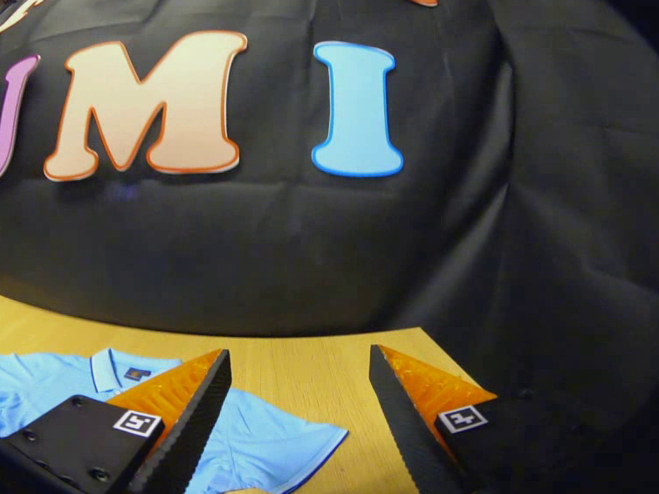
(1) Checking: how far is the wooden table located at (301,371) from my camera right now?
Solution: The range from the camera to the wooden table located at (301,371) is 40.6 centimeters.
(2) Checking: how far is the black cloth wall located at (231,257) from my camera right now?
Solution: The range from the camera to the black cloth wall located at (231,257) is 43.6 centimeters.
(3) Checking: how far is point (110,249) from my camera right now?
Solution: The range from the camera to point (110,249) is 36.6 centimeters.
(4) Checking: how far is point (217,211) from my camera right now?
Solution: The range from the camera to point (217,211) is 40.8 centimeters.
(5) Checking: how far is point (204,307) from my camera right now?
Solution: The range from the camera to point (204,307) is 44.9 centimeters.
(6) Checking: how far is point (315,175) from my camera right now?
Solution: The range from the camera to point (315,175) is 44.0 centimeters.
